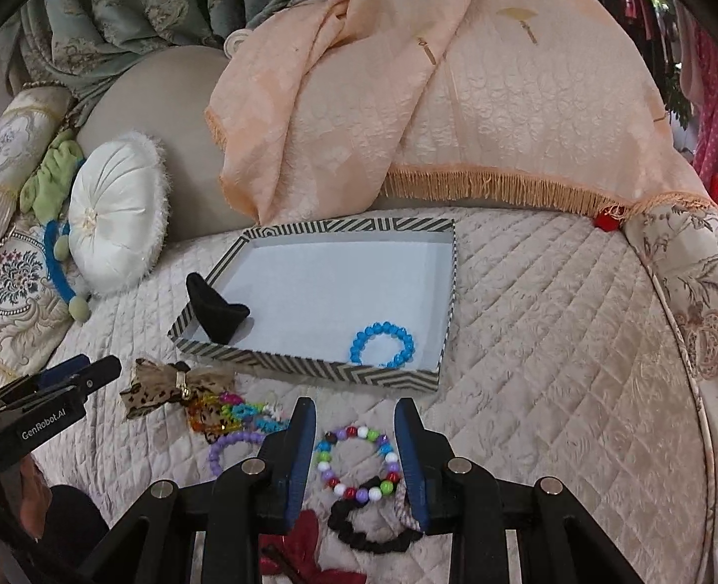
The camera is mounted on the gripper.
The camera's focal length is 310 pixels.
The camera's distance to the black scrunchie located at (372,535) comes out to 6.6 in.
The segment joining the black scrunchie located at (372,535) and the quilt located at (547,375) has a length of 7.9 in.
Of the quilt located at (547,375) and the red bow located at (317,575), the lower depth value goes to the red bow.
The distance between the lens and the spot at (368,328) is 12.2 in.
Judging by eye, the spot at (362,152) is 16.9 in from the camera.
The camera's distance to the spot at (454,232) comes out to 13.9 in.
From the camera's viewpoint, the farther of the spot at (294,175) and the spot at (317,320) is the spot at (294,175).
